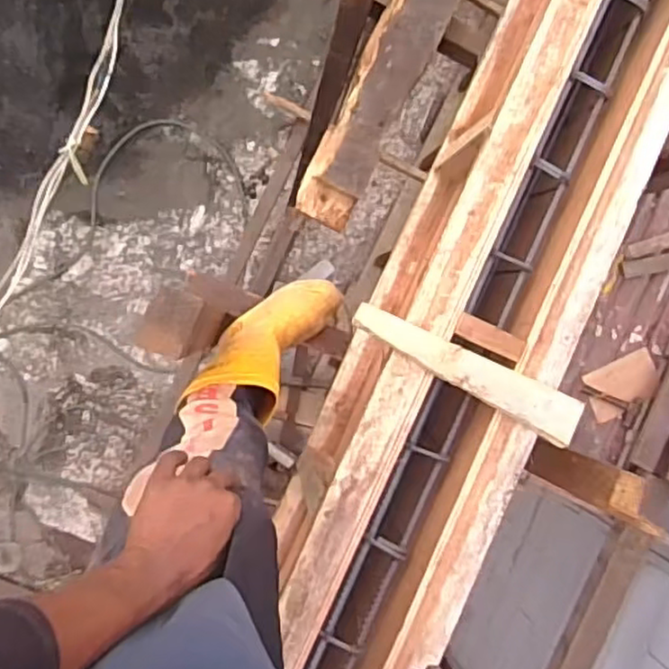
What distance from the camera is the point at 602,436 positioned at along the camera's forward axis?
7.649 feet

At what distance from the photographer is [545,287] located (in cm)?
92.4

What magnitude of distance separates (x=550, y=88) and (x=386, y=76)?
37.0cm

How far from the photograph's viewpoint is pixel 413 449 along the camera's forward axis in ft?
3.077

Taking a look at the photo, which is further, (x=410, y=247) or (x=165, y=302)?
(x=410, y=247)

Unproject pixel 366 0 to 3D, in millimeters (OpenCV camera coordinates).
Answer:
(57, -586, 1136)

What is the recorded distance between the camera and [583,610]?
88.06 inches

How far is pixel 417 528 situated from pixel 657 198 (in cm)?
182.0

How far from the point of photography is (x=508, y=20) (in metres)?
1.231

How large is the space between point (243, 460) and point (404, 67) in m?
0.776

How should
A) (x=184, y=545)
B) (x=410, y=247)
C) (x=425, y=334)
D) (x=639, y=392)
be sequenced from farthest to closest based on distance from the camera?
1. (x=639, y=392)
2. (x=410, y=247)
3. (x=425, y=334)
4. (x=184, y=545)

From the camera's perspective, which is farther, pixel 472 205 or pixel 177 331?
pixel 472 205

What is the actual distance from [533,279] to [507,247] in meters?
0.110

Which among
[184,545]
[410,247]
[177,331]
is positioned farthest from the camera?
[410,247]

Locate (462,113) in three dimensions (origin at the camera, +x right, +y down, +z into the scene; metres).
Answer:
(0.243, -0.419, 1.233)

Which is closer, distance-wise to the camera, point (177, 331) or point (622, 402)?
point (177, 331)

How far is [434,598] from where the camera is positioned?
0.895 meters

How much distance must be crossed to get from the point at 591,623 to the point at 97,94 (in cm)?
239.4

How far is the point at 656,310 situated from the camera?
235.8 cm

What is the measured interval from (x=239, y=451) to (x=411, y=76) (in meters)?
0.760

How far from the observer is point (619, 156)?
2.982 feet

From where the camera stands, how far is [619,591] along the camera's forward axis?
226.0 cm

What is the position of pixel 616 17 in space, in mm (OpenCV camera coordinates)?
(444, -499, 1004)
